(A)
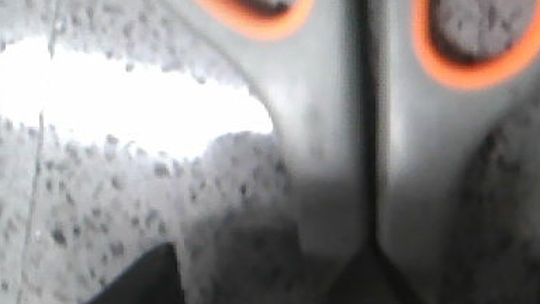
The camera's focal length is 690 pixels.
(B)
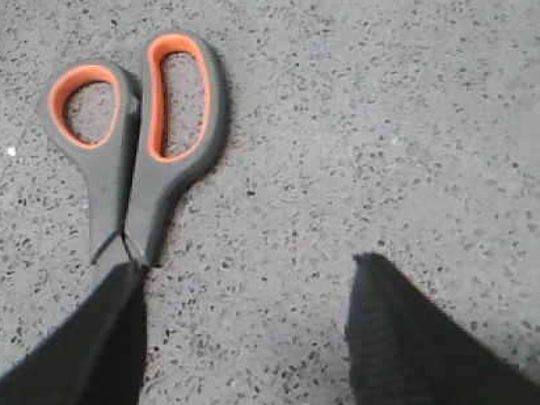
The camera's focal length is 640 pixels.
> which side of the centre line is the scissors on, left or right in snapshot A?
right
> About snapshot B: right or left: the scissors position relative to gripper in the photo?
left
